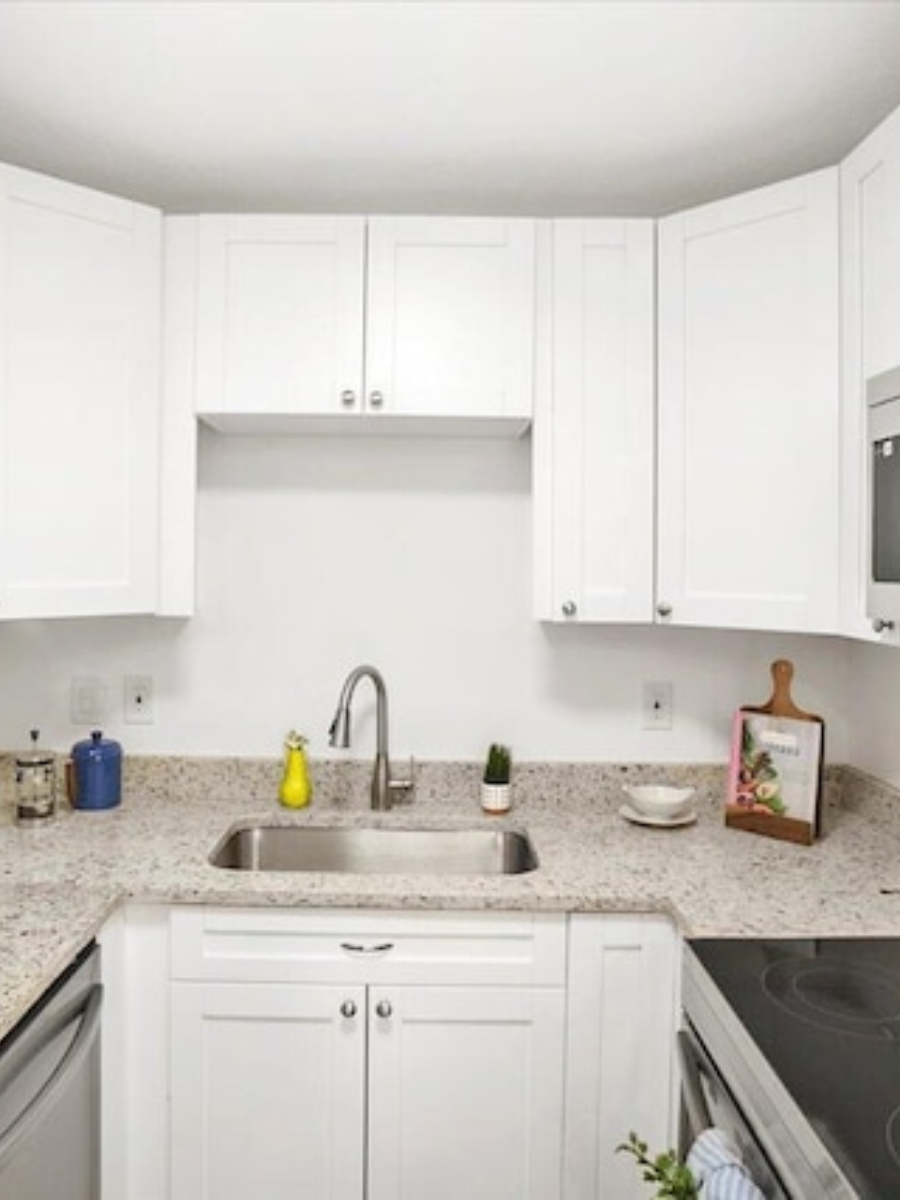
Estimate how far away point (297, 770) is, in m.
2.09
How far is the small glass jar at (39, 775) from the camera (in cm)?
197.0
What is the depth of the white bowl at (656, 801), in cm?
195.1
